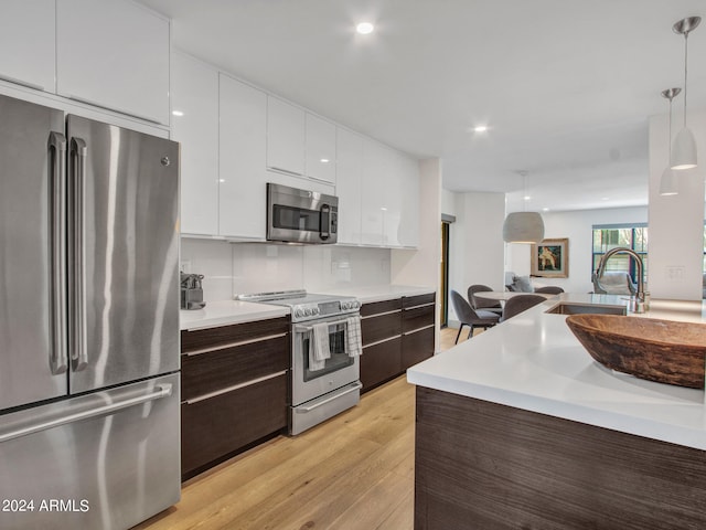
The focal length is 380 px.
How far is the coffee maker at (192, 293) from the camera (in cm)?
233.4
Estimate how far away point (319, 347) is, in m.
2.578
